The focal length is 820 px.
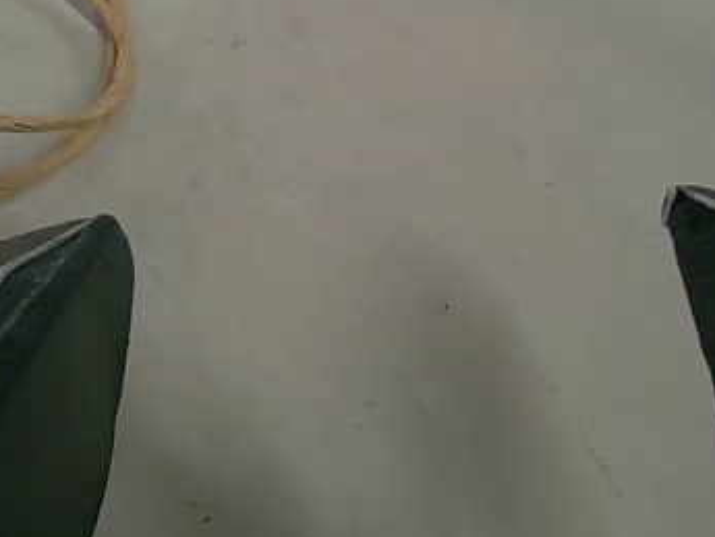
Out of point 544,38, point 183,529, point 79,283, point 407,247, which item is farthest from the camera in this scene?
point 544,38

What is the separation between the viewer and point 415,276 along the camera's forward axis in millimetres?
137

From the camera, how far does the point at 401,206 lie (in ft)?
0.475

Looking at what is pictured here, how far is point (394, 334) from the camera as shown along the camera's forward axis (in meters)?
0.131

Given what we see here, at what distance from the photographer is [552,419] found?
12.9 cm

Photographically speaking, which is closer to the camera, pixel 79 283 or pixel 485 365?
pixel 79 283

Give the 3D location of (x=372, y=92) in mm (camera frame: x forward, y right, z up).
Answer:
(158, 3, 35)

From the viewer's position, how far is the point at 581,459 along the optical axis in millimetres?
126

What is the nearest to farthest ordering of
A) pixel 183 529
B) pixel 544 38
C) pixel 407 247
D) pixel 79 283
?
pixel 79 283 → pixel 183 529 → pixel 407 247 → pixel 544 38

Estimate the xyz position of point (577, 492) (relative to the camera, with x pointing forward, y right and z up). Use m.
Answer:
(0.123, 0.032, -0.032)

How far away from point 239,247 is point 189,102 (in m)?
0.032

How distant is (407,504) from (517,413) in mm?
23

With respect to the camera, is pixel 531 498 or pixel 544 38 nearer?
pixel 531 498

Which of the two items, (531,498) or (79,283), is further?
(531,498)

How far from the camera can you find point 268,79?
0.501 ft

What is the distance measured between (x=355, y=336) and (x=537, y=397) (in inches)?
1.17

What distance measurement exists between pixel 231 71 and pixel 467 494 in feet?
0.281

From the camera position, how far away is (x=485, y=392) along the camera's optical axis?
129mm

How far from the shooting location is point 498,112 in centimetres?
16.3

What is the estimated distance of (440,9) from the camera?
0.578 feet

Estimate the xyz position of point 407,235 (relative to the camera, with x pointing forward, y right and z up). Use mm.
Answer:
(142, 9, 6)

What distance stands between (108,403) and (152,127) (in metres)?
0.066
